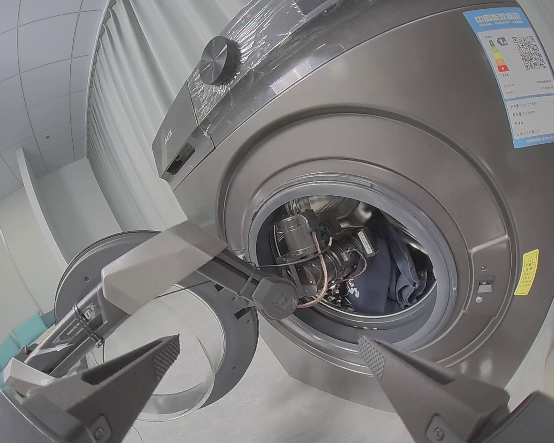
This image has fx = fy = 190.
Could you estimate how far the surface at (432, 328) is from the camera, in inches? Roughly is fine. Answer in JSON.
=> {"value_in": 8}
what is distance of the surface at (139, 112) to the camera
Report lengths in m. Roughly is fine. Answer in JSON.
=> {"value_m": 1.19}
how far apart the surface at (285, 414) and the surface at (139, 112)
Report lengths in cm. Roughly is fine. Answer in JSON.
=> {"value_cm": 197}
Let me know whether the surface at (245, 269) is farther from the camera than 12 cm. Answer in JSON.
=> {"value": true}
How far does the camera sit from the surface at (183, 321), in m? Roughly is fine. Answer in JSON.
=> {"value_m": 0.32}
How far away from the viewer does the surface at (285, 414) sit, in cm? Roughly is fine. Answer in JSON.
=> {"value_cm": 44}
